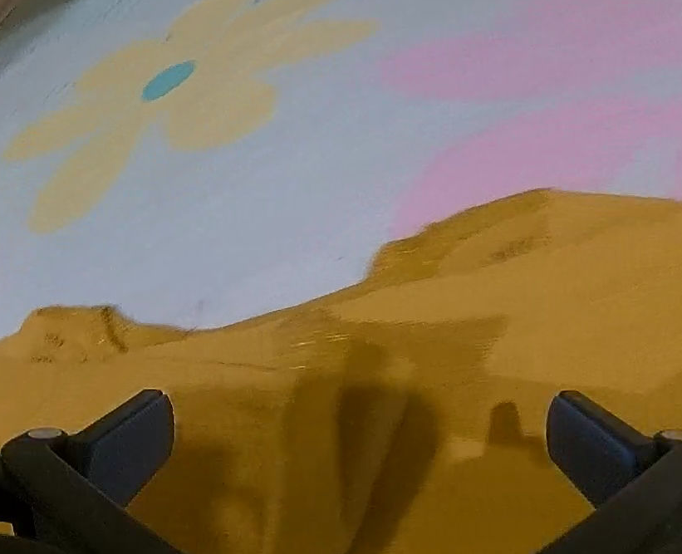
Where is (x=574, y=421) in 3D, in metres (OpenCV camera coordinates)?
(0.046, 0.029, 0.114)

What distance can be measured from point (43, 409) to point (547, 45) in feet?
1.022

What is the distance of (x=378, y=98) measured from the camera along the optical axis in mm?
322

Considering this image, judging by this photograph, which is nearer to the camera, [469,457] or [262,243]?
[469,457]

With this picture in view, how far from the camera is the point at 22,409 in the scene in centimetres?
27.7

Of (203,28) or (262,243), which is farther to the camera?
(203,28)

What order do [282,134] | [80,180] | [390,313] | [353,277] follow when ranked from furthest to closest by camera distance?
[80,180], [282,134], [353,277], [390,313]

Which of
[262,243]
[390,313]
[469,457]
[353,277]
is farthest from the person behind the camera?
[262,243]

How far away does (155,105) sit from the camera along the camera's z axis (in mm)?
422

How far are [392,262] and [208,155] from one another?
0.539 ft

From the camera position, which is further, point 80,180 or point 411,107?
point 80,180

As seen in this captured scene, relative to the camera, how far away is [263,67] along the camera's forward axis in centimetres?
39.2

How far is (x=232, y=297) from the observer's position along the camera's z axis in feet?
0.921

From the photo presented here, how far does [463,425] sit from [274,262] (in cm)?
12.8

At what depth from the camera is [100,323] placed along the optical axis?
0.303 metres

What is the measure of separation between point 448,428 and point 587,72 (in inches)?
7.40

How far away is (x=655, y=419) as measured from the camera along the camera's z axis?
15.8 cm

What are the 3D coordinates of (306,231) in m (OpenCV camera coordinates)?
(-0.016, -0.021, 0.285)

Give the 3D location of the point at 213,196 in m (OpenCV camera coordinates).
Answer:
(-0.069, -0.043, 0.330)

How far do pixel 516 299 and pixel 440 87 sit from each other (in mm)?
152

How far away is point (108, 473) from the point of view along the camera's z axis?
10.2 centimetres

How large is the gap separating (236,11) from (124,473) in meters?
0.436

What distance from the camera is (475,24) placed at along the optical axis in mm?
329
